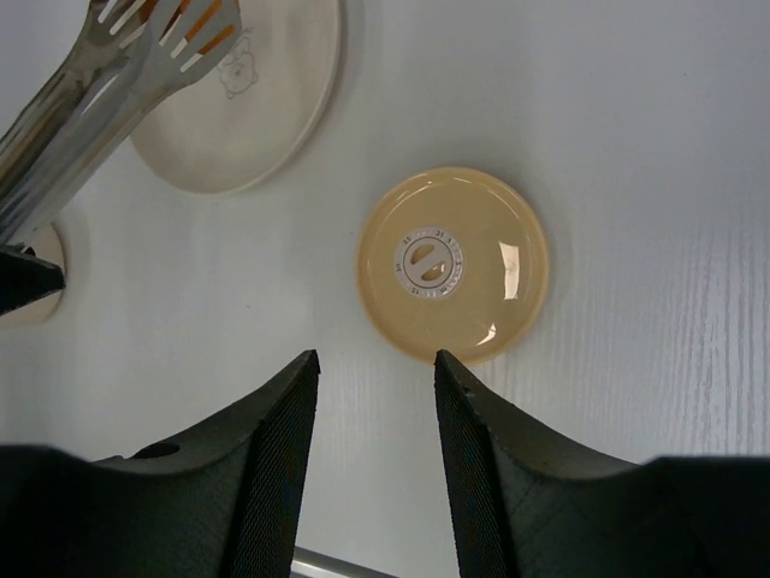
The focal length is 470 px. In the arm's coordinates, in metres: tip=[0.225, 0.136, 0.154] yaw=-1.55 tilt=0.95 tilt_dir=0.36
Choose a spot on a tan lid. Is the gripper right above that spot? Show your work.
Tan lid: at (452, 264)
Spot straight below the gripper: (474, 329)
Offset right in the picture ≈ -0.012 m
Offset up in the picture ≈ 0.037 m
Picture right, in the arm's axes = (cos(yaw), sin(yaw)) = (cos(-1.55), sin(-1.55)) = (0.021, -1.000)
Picture up, in the arm's axes = (-sin(yaw), cos(yaw)) = (1.000, 0.021)
Move = offset right × picture right + offset up × picture up = -0.012 × (0.021, -1.000) + 0.037 × (1.000, 0.021) = (0.037, 0.013) m
New position = tip + move = (0.225, 0.136) + (0.037, 0.013) = (0.262, 0.149) m
Length of the move = √(0.037² + 0.013²) = 0.039 m
Lined up (within 0.02 m)? 0.039 ≥ 0.02, so no
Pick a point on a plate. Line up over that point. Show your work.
Plate: at (236, 125)
Spot straight below the gripper: (474, 329)
Offset right in the picture ≈ -0.176 m
Offset up in the picture ≈ 0.143 m
Picture right, in the arm's axes = (cos(yaw), sin(yaw)) = (cos(-1.55), sin(-1.55)) = (0.021, -1.000)
Picture up, in the arm's axes = (-sin(yaw), cos(yaw)) = (1.000, 0.021)
Move = offset right × picture right + offset up × picture up = -0.176 × (0.021, -1.000) + 0.143 × (1.000, 0.021) = (0.139, 0.179) m
New position = tip + move = (0.225, 0.136) + (0.139, 0.179) = (0.364, 0.315) m
Length of the move = √(0.139² + 0.179²) = 0.227 m
Lined up already (within 0.02 m)? 0.227 ≥ 0.02, so no
